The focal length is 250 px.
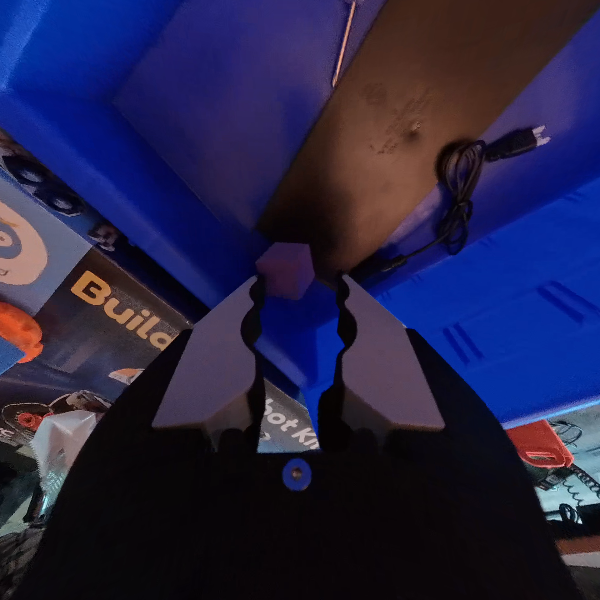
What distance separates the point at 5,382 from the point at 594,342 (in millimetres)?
319

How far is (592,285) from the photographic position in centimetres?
11.2

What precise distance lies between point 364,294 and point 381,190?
0.07 meters

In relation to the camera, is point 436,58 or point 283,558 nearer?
point 283,558

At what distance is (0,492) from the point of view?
622 mm

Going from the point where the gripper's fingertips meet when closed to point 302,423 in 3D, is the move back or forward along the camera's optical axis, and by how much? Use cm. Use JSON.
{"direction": "forward", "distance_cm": 3.5}

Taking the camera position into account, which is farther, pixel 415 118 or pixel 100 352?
pixel 100 352

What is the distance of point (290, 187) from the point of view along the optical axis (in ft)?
0.48

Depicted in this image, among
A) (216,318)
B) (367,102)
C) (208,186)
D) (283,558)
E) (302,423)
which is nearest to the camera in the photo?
(283,558)

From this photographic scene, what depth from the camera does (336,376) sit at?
3.05 inches

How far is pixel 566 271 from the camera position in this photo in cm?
12.2

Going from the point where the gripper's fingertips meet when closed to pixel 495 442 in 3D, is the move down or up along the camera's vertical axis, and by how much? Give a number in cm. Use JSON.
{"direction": "down", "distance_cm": 4.8}

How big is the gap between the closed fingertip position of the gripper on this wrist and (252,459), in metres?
0.11

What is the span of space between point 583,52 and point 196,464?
0.706 feet

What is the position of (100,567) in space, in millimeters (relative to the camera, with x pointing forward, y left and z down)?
(38, 31, 41)

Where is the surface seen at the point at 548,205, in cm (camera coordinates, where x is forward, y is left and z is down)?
(14.8, -14.7, -5.6)

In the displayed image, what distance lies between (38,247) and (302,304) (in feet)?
0.48

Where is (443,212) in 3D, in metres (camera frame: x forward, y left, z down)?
(0.154, -0.088, -0.054)

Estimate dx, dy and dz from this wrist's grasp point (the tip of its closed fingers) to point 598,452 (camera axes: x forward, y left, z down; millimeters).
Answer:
(1527, -1994, 1036)

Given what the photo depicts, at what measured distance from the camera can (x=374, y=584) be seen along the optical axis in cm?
3.7

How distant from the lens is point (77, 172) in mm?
101

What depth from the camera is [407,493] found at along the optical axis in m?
0.05

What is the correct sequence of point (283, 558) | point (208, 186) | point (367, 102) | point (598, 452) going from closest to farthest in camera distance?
point (283, 558)
point (367, 102)
point (208, 186)
point (598, 452)

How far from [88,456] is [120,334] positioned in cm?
10.2

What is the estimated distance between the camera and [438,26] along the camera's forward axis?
0.11m

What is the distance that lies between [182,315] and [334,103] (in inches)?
5.21
